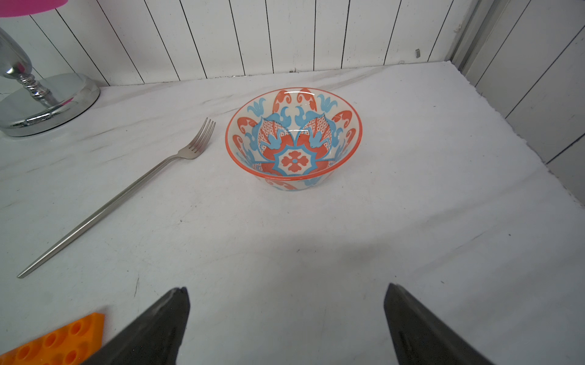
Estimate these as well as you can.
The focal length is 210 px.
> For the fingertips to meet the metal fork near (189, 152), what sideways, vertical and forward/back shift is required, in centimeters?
From the current fingertip position, the metal fork near (189, 152) is reached by moving 12.2 centimeters to the left, 0.3 centimeters up and 18.3 centimeters forward.
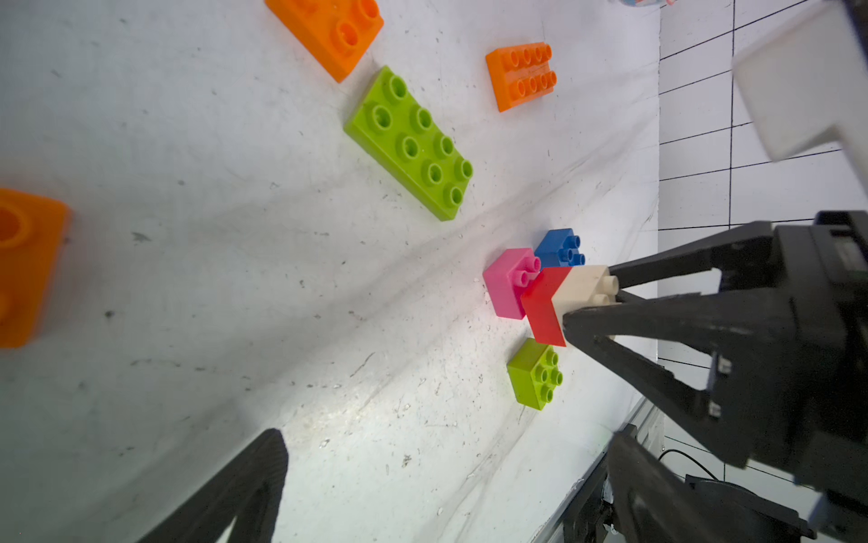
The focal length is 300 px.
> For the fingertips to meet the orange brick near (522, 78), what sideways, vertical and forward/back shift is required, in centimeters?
From the current fingertip position, the orange brick near (522, 78) is reached by moving 4.8 centimeters to the right, 10.4 centimeters up and 16.9 centimeters forward.
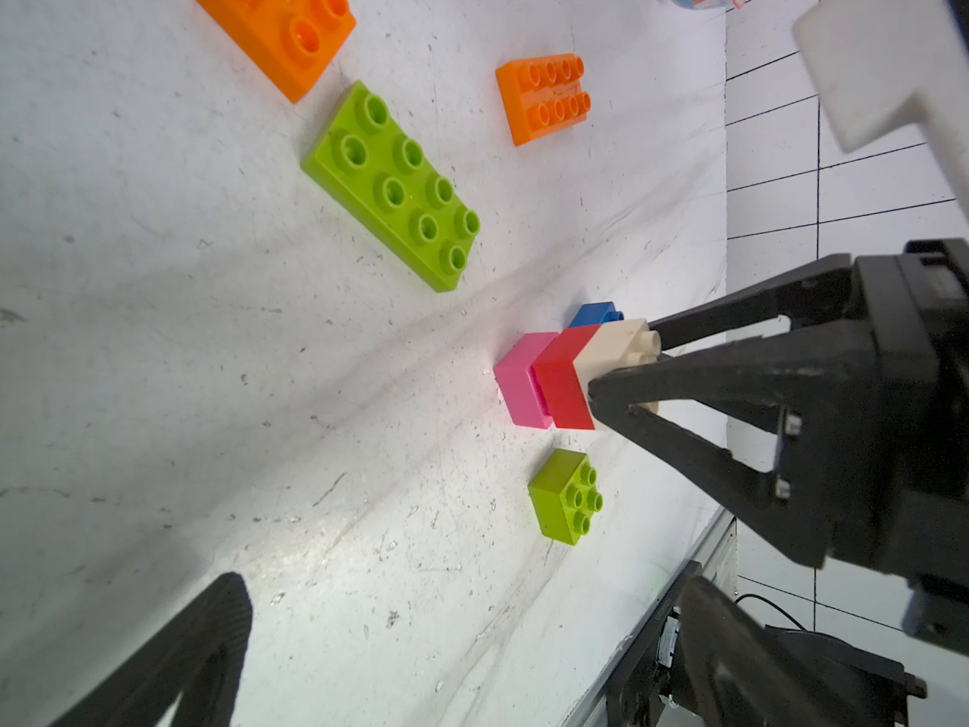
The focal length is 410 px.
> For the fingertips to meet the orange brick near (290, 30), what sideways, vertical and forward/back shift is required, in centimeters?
From the current fingertip position, the orange brick near (290, 30) is reached by moving 4.6 centimeters to the left, 11.2 centimeters up and 6.8 centimeters forward.
